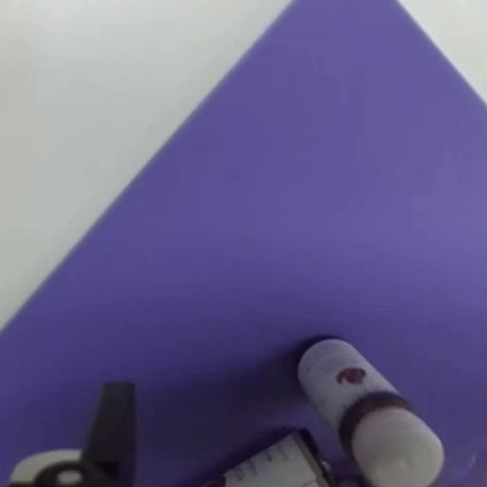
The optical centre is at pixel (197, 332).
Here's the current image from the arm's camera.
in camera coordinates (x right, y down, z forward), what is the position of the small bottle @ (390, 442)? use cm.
(5.2, 3.0, 19.3)
